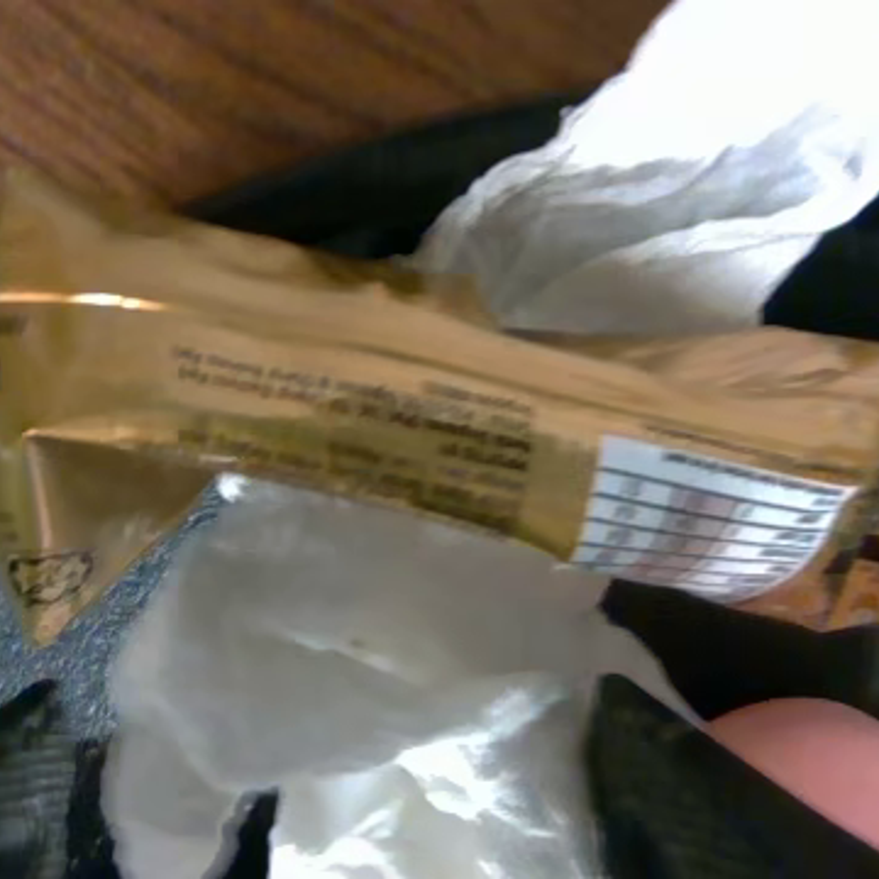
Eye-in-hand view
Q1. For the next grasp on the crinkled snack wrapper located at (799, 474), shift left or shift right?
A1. right

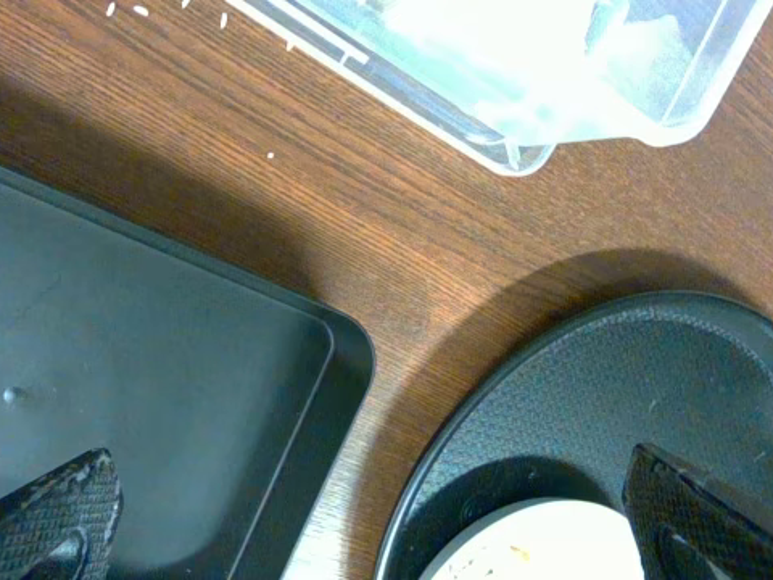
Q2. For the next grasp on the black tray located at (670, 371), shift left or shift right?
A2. right

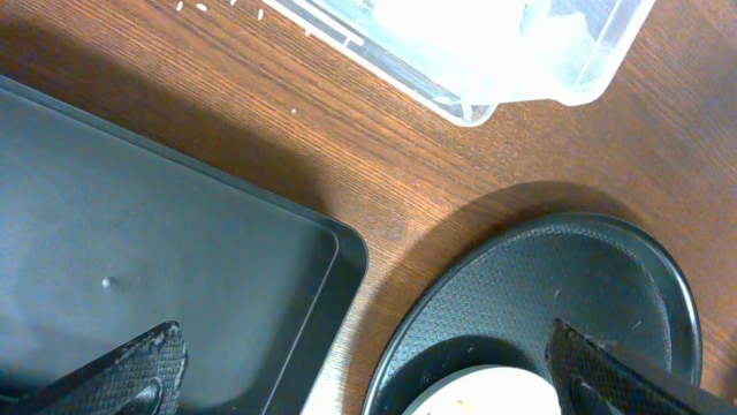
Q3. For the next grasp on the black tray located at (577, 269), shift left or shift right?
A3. right

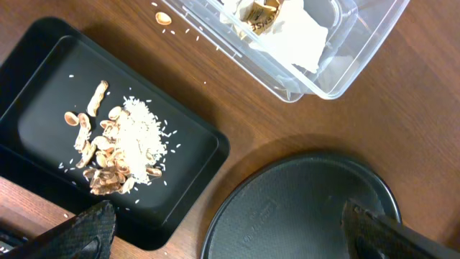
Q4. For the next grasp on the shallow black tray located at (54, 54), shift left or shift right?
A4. left

